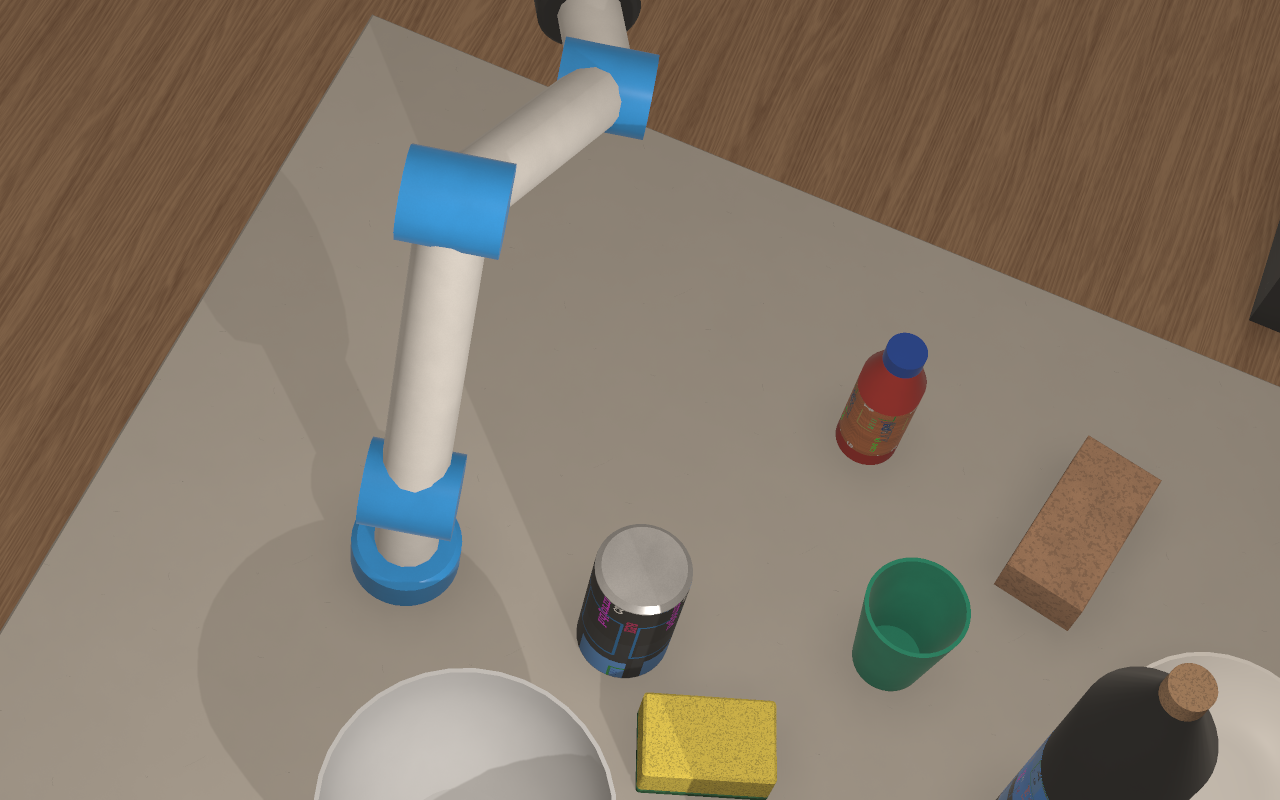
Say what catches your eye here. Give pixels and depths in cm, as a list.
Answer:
- cup (909, 621): 161.8 cm
- box (1078, 533): 164.8 cm

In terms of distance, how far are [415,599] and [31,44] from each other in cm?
129.7

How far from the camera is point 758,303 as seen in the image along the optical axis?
1751 mm

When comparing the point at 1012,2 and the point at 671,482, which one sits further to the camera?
the point at 1012,2

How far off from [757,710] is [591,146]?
50.0 centimetres

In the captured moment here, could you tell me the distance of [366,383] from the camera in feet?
5.485

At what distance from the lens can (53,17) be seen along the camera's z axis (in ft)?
8.660

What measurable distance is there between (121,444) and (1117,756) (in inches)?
29.01

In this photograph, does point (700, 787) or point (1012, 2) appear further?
point (1012, 2)

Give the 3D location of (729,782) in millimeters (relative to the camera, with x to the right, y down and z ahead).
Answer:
(60, 259, 1526)

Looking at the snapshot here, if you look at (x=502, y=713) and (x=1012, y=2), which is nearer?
(x=502, y=713)

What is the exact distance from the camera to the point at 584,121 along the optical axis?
145.6 centimetres

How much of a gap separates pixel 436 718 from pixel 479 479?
0.665ft

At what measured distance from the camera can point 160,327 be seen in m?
2.464

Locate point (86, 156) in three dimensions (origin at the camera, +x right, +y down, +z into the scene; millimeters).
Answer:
(-626, -276, 2555)

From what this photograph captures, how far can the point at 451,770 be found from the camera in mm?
1531

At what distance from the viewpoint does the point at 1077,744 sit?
4.465 ft

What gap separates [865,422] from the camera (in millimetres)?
1646
